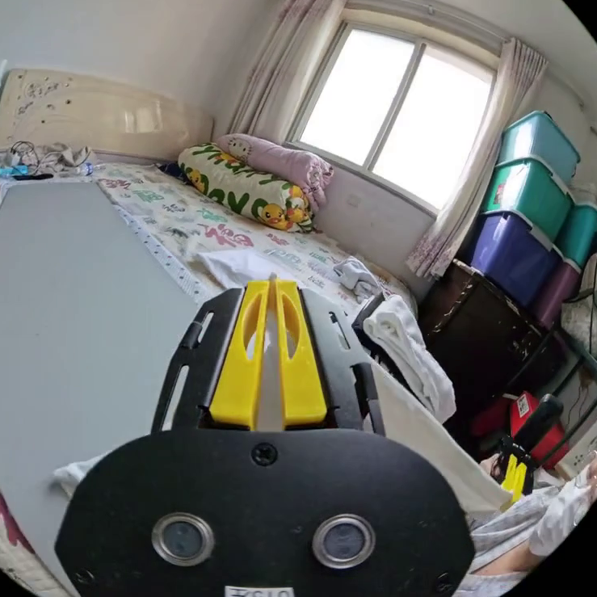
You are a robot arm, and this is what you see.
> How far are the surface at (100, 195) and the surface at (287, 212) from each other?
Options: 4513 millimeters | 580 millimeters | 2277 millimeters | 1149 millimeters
1149 millimeters
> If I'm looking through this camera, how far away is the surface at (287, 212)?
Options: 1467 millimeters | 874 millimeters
1467 millimeters
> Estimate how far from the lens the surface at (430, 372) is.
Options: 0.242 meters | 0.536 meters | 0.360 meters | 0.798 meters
0.536 meters
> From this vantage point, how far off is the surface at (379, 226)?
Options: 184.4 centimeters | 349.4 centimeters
184.4 centimeters
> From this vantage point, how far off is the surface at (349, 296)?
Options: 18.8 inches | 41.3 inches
41.3 inches
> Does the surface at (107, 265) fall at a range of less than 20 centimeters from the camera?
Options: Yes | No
No
